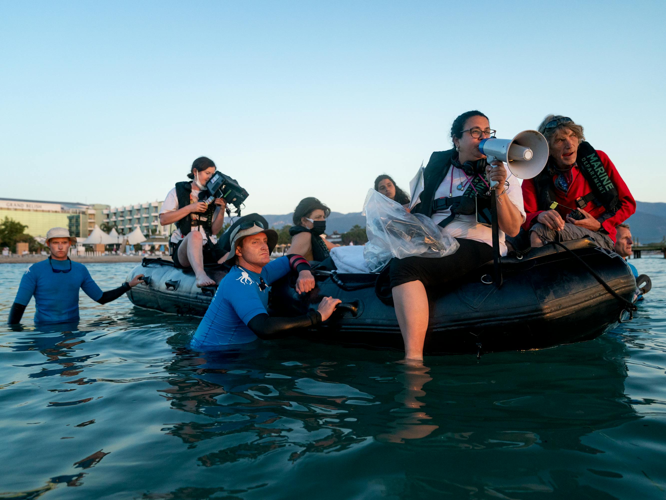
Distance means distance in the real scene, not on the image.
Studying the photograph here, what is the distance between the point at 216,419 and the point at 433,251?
186 centimetres

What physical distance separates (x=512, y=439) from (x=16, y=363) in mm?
3870

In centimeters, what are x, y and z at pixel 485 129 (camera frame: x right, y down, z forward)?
(113, -89, 359)

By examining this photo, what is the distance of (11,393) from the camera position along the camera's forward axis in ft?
10.2

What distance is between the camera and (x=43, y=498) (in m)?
1.76

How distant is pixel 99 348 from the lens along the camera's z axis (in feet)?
15.1

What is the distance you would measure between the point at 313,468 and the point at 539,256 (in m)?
2.44

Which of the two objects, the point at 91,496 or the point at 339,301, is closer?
the point at 91,496

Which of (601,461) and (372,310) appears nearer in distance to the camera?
(601,461)

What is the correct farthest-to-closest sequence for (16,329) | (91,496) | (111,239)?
(111,239), (16,329), (91,496)

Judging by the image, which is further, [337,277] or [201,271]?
[201,271]

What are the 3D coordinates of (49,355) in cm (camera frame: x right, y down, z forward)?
(-249, 93, 427)

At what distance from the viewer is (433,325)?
357cm

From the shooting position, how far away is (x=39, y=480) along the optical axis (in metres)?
1.91

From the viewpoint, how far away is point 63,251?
591 cm

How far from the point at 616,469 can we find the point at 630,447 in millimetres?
259

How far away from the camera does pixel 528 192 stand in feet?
13.9

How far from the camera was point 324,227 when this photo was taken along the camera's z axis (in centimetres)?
556

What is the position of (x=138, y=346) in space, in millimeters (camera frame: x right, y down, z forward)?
(-1902, 945, 4754)

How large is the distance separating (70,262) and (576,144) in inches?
227

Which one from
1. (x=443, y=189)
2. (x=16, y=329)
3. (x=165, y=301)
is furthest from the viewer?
(x=165, y=301)

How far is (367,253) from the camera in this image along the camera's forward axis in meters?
4.29

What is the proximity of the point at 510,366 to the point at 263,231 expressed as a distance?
219 cm
